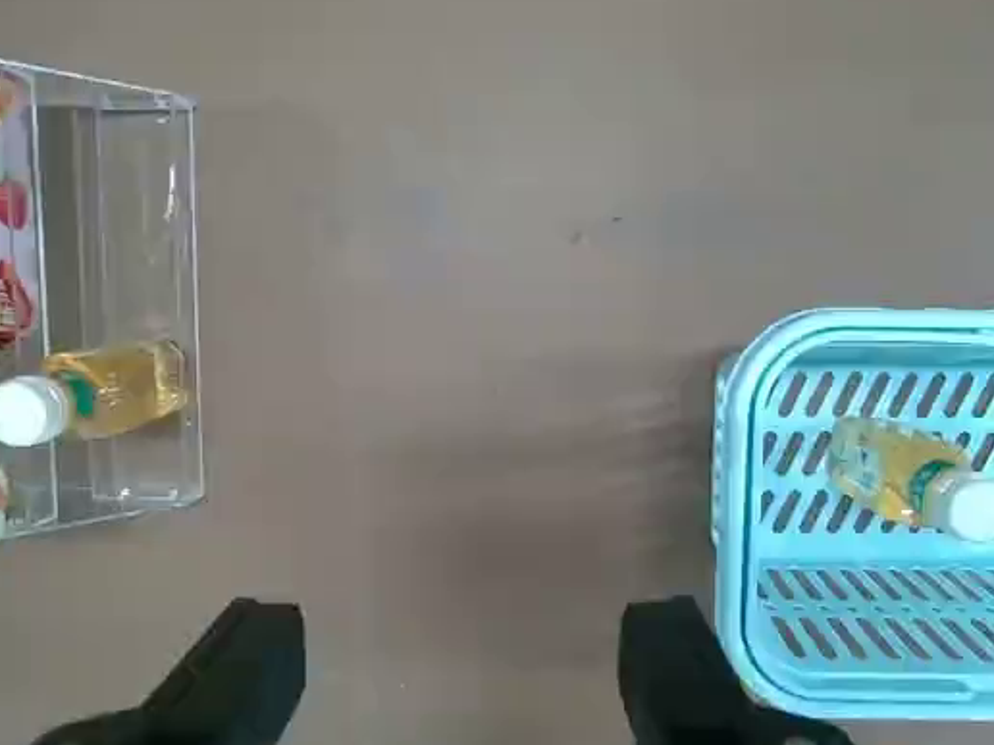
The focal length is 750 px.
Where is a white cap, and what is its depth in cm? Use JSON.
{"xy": [27, 411], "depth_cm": 43.1}
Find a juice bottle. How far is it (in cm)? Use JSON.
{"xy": [99, 391], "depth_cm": 48.0}
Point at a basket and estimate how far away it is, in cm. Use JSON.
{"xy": [858, 613], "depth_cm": 50.7}
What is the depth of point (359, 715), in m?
0.620
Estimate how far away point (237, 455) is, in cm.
59.6
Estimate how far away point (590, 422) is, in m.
0.589
